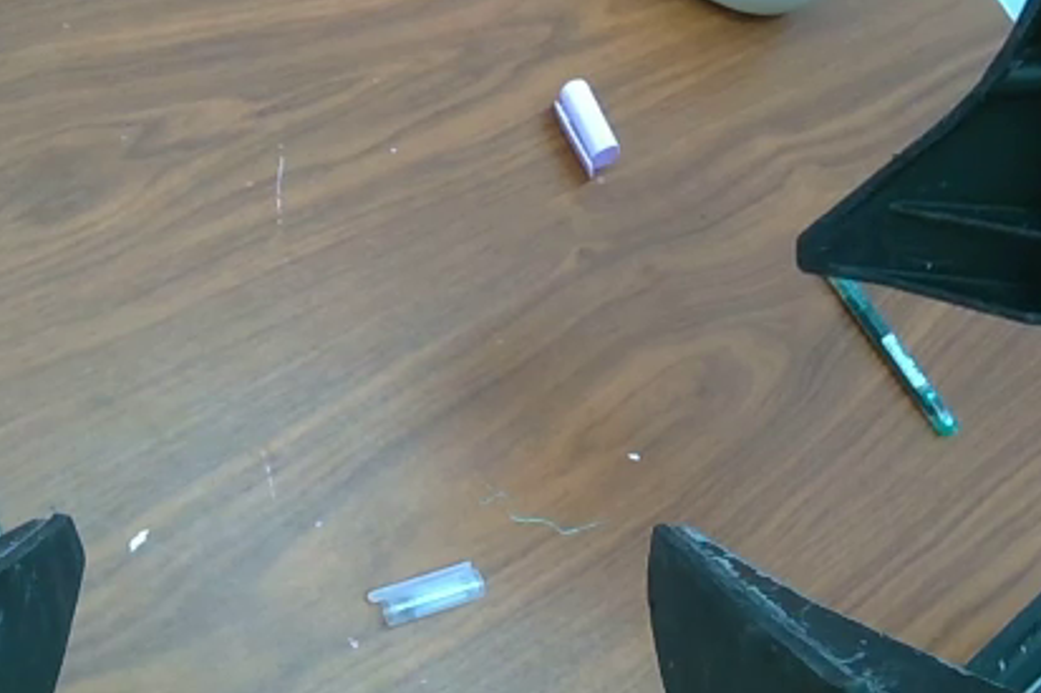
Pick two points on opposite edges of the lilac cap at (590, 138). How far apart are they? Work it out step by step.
Real span ≈ 4.4 cm
Edge pixels: (564, 86), (606, 169)
Apparent span = √((606 − 564)² + (169 − 86)²) = 93 px
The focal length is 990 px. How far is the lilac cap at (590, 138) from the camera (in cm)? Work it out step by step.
Distance from the camera = focal length × real span / apparent span = 990 × 4.4 / 93 = 46.8 cm
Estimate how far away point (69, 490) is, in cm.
35.4
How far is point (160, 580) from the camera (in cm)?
35.3
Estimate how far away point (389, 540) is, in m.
0.386
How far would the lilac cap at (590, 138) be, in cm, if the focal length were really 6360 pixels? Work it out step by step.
Distance from the camera = focal length × real span / apparent span = 6360 × 4.4 / 93 = 300.9 cm
